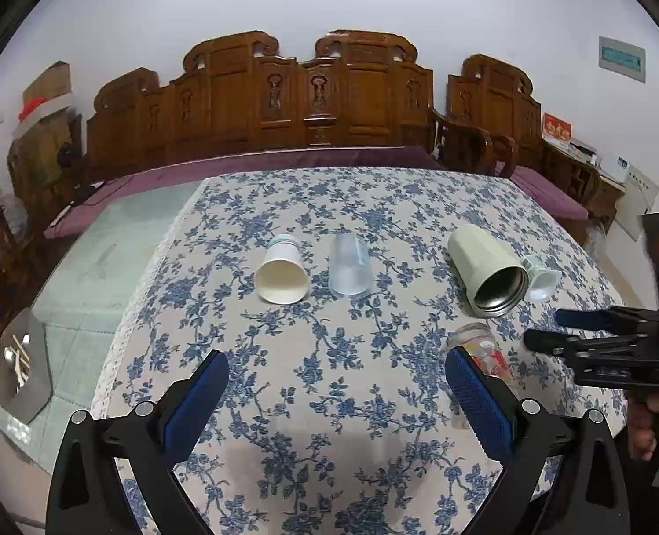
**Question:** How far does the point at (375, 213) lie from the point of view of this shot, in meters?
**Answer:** 0.53 meters.

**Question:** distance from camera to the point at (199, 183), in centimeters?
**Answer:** 68 centimeters.

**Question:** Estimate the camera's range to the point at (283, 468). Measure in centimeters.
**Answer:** 20 centimeters.

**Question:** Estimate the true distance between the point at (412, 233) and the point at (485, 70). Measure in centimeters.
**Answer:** 140 centimeters.

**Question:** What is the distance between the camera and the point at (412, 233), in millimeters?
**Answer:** 482 millimeters.

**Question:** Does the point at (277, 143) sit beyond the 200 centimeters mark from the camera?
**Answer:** No.

